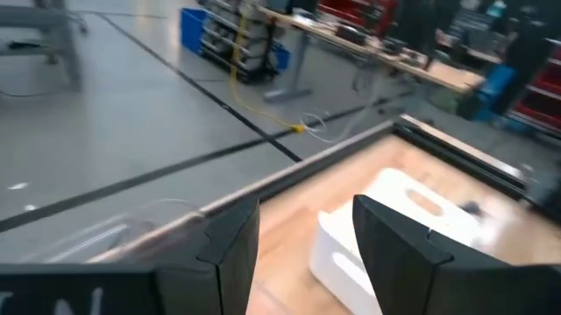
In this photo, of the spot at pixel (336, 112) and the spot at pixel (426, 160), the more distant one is the spot at pixel (336, 112).
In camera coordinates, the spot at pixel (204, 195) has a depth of 5.5ft.
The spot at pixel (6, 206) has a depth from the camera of 4.3ft.
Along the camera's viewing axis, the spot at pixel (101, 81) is 8.2ft out.
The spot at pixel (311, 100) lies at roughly 10.7ft from the camera.
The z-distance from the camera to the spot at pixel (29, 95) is 6.8ft.
